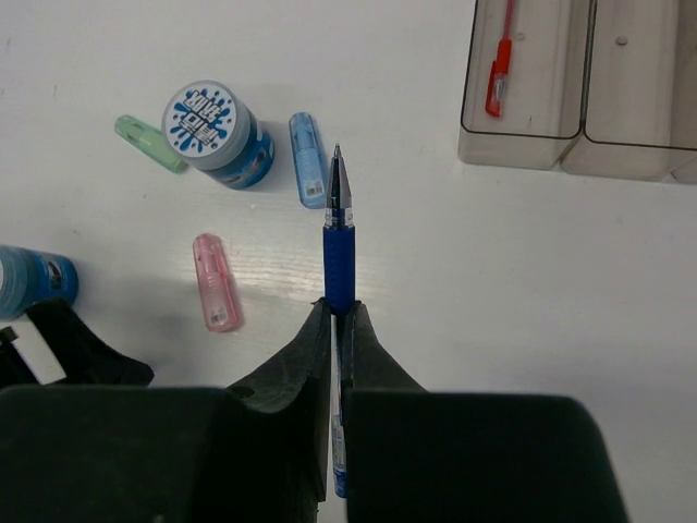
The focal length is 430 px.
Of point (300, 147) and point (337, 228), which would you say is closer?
point (337, 228)

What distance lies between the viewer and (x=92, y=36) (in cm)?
43.0

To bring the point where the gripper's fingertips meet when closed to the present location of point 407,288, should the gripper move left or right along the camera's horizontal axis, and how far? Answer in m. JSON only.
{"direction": "right", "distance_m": 0.045}

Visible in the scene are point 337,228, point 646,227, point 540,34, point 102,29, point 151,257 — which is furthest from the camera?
point 102,29

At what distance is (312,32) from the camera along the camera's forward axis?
387 mm

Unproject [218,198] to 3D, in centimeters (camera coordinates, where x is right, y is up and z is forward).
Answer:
(-12.4, 5.3, 37.9)

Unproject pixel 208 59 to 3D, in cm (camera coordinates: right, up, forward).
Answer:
(-14.2, 18.9, 40.2)

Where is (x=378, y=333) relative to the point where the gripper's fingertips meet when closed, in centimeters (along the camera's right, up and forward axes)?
(2.2, -4.0, 18.9)

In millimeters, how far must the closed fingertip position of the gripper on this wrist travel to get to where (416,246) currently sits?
203

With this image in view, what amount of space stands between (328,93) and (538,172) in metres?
0.19

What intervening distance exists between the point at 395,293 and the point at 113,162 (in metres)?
0.29

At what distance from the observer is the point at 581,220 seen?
0.32m

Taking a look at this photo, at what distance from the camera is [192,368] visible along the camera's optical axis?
1.184 feet

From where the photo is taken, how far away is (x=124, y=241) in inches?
15.34

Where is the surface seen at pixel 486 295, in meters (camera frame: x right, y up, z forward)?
(0.099, -0.029, 0.328)

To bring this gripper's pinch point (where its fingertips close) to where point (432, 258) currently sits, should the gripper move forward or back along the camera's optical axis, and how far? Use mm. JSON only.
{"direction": "forward", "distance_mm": 190}

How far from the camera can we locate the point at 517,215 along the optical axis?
333 millimetres

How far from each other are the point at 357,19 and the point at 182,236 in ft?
0.82

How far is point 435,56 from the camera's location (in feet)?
1.19

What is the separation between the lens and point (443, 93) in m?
0.36

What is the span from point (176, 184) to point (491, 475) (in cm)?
40.7

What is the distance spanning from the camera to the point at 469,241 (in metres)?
0.34

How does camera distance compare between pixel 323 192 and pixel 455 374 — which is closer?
pixel 455 374

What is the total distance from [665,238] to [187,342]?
387 mm

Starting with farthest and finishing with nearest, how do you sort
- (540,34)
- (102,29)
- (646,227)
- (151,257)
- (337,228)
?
(102,29), (151,257), (540,34), (646,227), (337,228)

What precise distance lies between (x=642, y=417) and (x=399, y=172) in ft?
0.83

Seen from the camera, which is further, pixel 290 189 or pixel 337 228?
pixel 290 189
